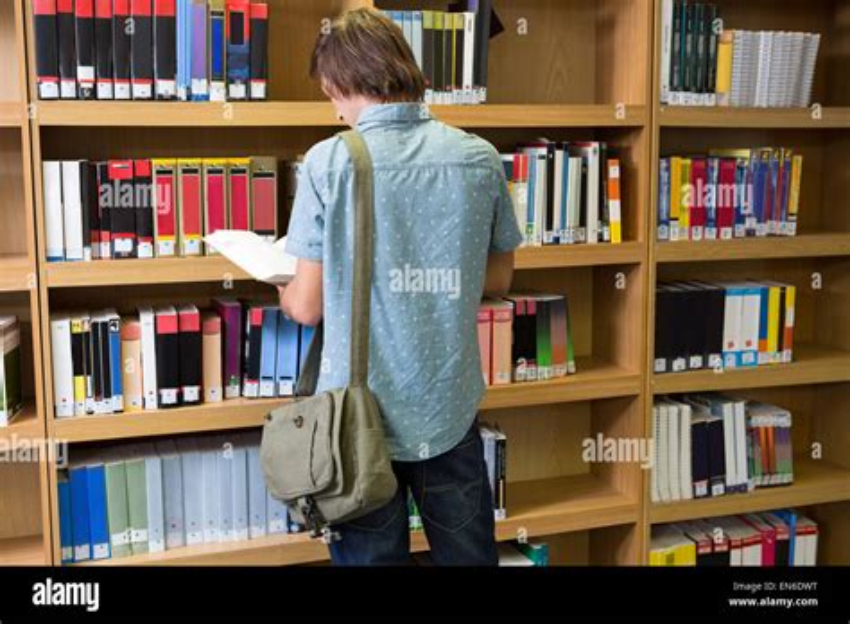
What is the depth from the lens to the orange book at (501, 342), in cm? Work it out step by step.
Opposite edges: (502, 301), (501, 384)
True size across the view ≈ 22.6 cm
Size in the image = √((502 − 501)² + (384 − 301)²) = 83 px
Focal length ≈ 1000 px
Distance = focal length × true size ÷ size in the image = 1000 × 22.6 ÷ 83 = 272.3 cm
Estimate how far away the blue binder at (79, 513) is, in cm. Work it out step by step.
Opposite edges: (77, 467), (81, 560)
True size across the view ≈ 22.5 cm
Size in the image = √((81 − 77)² + (560 − 467)²) = 93 px
Distance = focal length × true size ÷ size in the image = 1000 × 22.5 ÷ 93 = 241.9 cm
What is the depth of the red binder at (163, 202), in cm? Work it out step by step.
Opposite edges: (164, 158), (166, 256)
True size across the view ≈ 23.4 cm
Size in the image = √((166 − 164)² + (256 − 158)²) = 98 px
Distance = focal length × true size ÷ size in the image = 1000 × 23.4 ÷ 98 = 238.8 cm
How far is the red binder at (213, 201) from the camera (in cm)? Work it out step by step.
Opposite edges: (213, 158), (213, 232)
True size across the view ≈ 17.9 cm
Size in the image = 232 − 158 = 74 px
Distance = focal length × true size ÷ size in the image = 1000 × 17.9 ÷ 74 = 241.9 cm
